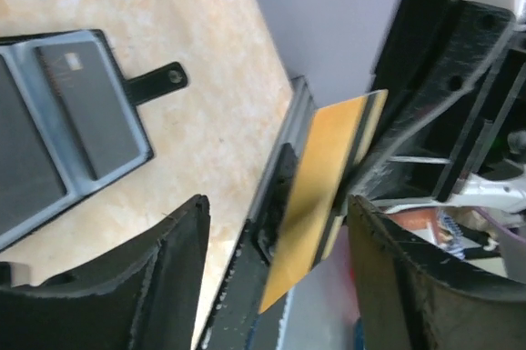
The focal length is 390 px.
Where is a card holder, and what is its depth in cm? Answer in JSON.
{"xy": [13, 139], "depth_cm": 20.5}
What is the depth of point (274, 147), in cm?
55.9
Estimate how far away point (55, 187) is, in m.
0.223
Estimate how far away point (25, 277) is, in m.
0.201
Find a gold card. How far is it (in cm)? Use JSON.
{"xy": [320, 206], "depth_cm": 14.6}
